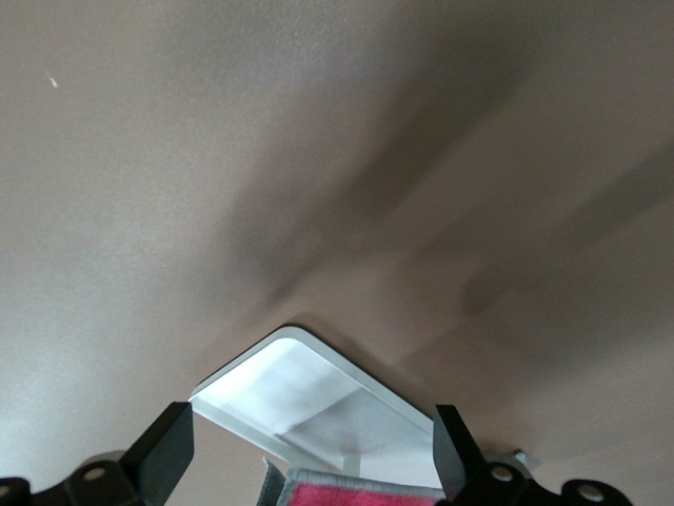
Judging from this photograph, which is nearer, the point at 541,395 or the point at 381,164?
the point at 381,164

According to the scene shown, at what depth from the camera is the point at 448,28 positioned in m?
0.12

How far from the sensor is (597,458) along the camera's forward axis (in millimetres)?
261

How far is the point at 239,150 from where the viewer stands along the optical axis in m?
0.15

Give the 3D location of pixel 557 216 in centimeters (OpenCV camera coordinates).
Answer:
(8.5, -1.6, 15.8)

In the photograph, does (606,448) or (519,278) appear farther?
(606,448)

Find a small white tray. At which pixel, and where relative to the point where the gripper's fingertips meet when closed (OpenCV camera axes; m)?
(316,406), offset (-0.004, 0.030, 0.088)

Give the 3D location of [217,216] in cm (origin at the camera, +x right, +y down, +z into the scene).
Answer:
(-5.2, -1.7, 17.4)

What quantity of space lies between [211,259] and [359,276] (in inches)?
2.73

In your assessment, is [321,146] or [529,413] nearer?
[321,146]

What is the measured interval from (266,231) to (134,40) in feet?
0.27

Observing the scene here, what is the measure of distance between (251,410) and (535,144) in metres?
0.22

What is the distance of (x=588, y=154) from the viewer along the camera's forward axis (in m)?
0.14

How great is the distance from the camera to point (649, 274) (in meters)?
0.17

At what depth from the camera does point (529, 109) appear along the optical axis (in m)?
0.14

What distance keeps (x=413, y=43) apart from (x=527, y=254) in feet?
0.32

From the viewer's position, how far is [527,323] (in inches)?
7.65

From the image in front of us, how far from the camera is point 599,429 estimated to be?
24.1 cm
